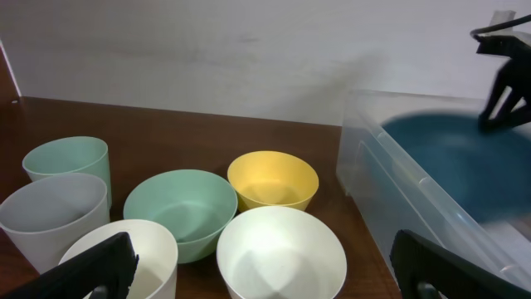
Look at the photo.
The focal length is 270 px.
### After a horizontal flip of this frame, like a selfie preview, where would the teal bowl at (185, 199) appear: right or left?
right

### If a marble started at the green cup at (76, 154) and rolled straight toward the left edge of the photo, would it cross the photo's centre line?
no

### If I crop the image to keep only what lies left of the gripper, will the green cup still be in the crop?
yes

